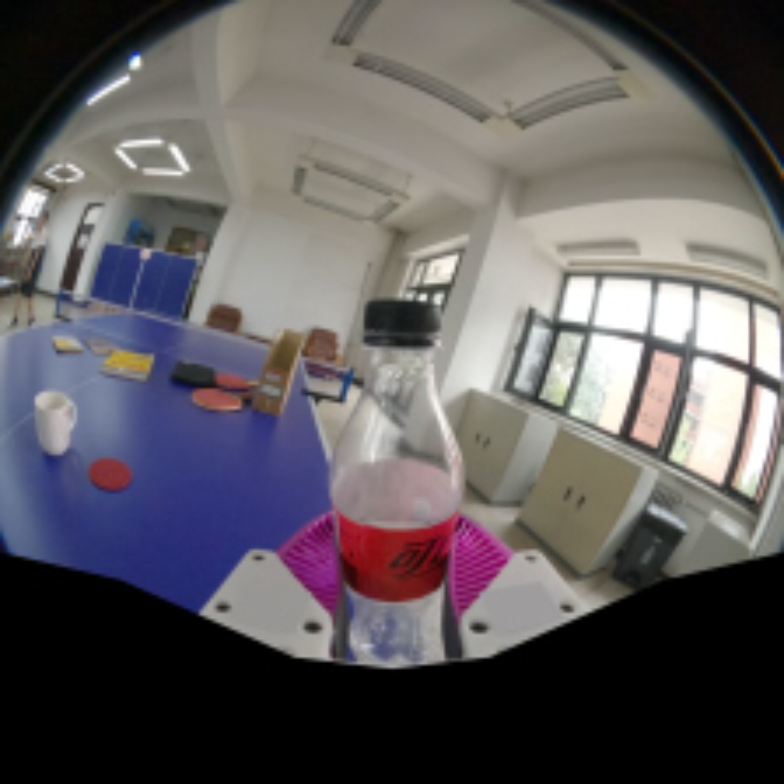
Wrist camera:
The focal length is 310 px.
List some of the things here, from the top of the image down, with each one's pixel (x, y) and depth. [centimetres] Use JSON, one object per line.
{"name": "brown chair", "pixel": [222, 316], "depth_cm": 528.6}
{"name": "brown chair", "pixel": [320, 344], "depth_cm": 627.5}
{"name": "brown cardboard box", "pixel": [281, 358], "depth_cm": 93.5}
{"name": "black pouch", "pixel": [197, 376], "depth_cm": 91.8}
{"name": "red round coaster", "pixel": [232, 383], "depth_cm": 101.7}
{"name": "red round coaster", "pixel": [204, 397], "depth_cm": 79.1}
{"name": "beige metal cabinet", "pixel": [505, 442], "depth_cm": 267.2}
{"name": "beige metal cabinet", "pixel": [586, 498], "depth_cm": 182.1}

